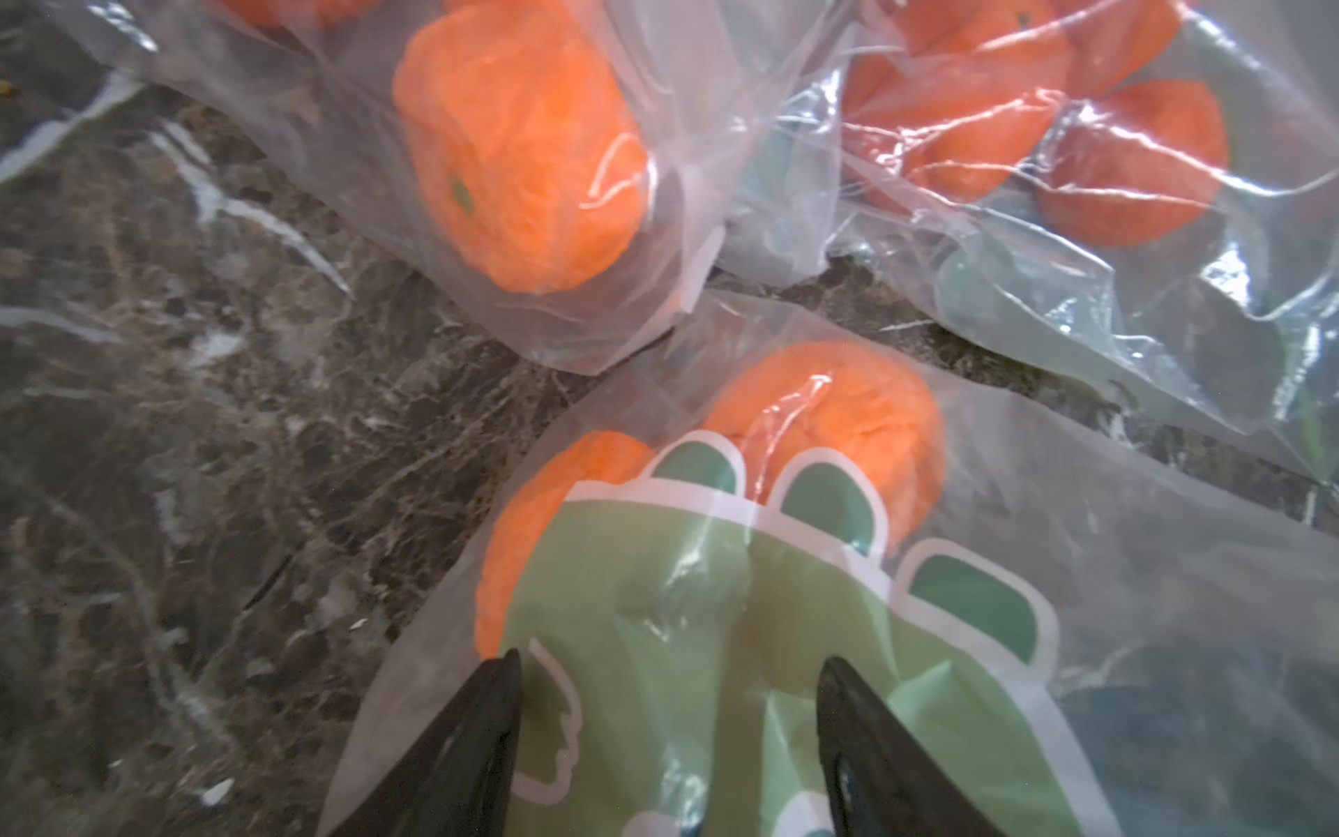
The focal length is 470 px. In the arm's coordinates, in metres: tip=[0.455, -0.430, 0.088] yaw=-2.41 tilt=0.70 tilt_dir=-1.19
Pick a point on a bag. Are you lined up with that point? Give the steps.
Bag: pixel (527, 141)
Spot straight below the gripper: (665, 681)
Offset right in the picture ≈ -0.033 m
Offset up in the picture ≈ 0.112 m
Picture right, in the arm's axes = (cos(yaw), sin(yaw)) = (cos(-2.41), sin(-2.41)) = (-0.744, -0.668)
Picture up, in the arm's axes = (-sin(yaw), cos(yaw)) = (0.668, -0.744)
Move = offset right × picture right + offset up × picture up = -0.033 × (-0.744, -0.668) + 0.112 × (0.668, -0.744) = (0.099, -0.061) m
Goal = tip + move = (0.455, -0.430) + (0.099, -0.061) = (0.554, -0.491) m
Length of the move = √(0.099² + (-0.061)²) = 0.116 m
Lined up (within 0.02 m)? 0.116 ≥ 0.02, so no
